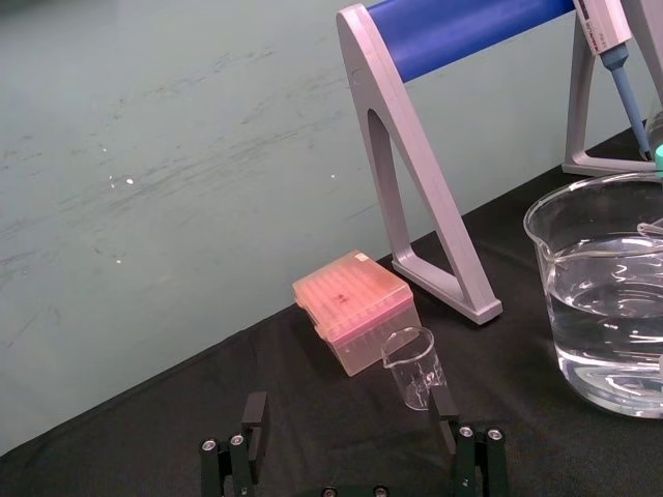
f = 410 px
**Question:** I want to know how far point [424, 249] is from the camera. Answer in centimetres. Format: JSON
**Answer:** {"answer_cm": 46.0}

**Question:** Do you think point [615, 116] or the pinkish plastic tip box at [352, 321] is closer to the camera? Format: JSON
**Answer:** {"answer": "pinkish plastic tip box at [352, 321]"}

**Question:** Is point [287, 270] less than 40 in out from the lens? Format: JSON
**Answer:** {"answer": true}

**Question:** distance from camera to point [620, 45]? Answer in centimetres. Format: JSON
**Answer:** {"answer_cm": 29.1}

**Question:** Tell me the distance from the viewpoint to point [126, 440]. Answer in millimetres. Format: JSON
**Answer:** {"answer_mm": 360}

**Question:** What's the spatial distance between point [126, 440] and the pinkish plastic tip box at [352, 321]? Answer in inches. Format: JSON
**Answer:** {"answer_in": 9.2}

